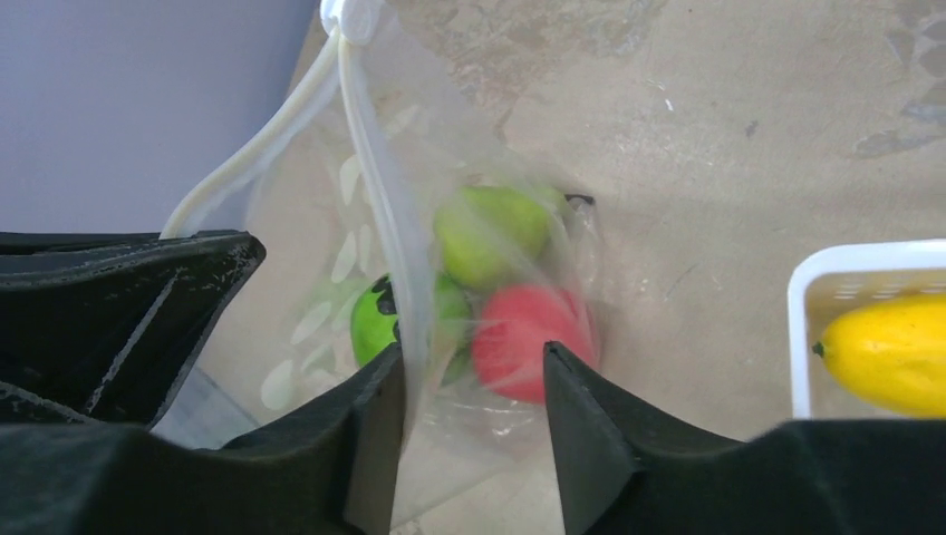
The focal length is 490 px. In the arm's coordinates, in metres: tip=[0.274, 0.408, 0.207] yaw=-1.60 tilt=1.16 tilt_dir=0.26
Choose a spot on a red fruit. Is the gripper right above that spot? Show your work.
Red fruit: at (533, 314)
Where the gripper would land: (642, 381)
Offset right in the image ≈ -0.038 m
Offset up in the image ≈ 0.035 m
Image right, in the arm's axes = (cos(yaw), sin(yaw)) = (cos(-1.60), sin(-1.60)) = (-0.029, -1.000)
Image up, in the arm's axes = (-sin(yaw), cos(yaw)) = (1.000, -0.029)
Move = offset right × image right + offset up × image up = -0.038 × (-0.029, -1.000) + 0.035 × (1.000, -0.029) = (0.036, 0.037) m
Goal = tip + move = (0.274, 0.408) + (0.036, 0.037) = (0.310, 0.445) m
Length of the move = √(0.036² + 0.037²) = 0.052 m
Lined up (within 0.02 m)? 0.052 ≥ 0.02, so no
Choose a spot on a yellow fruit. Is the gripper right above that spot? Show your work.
Yellow fruit: at (881, 346)
Where the gripper would land: (642, 381)
Offset right in the image ≈ 0.114 m
Offset up in the image ≈ 0.009 m
Image right, in the arm's axes = (cos(yaw), sin(yaw)) = (cos(-1.60), sin(-1.60)) = (-0.029, -1.000)
Image up, in the arm's axes = (-sin(yaw), cos(yaw)) = (1.000, -0.029)
Move = offset right × image right + offset up × image up = 0.114 × (-0.029, -1.000) + 0.009 × (1.000, -0.029) = (0.006, -0.114) m
Goal = tip + move = (0.274, 0.408) + (0.006, -0.114) = (0.280, 0.294) m
Length of the move = √(0.006² + (-0.114)²) = 0.114 m
Lined up (within 0.02 m)? 0.114 ≥ 0.02, so no
